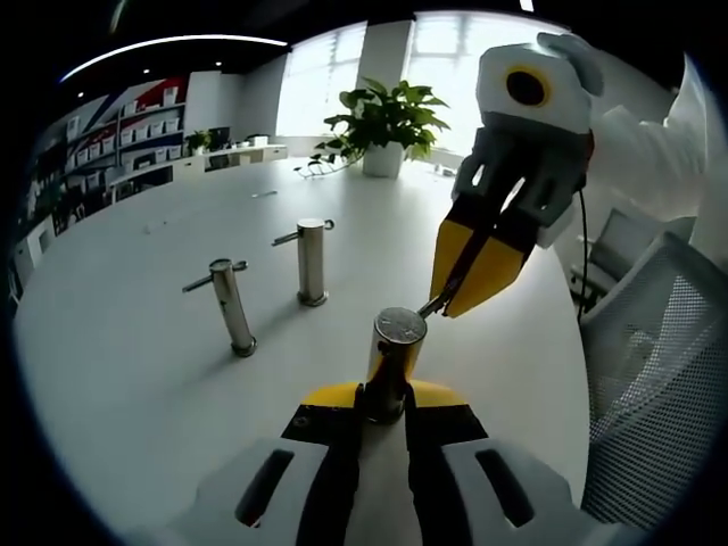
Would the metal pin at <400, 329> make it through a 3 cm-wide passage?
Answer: Yes.
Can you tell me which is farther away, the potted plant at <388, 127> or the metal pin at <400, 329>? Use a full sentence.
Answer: Of the pair the potted plant at <388, 127> and the metal pin at <400, 329>, the one farther out is the potted plant.
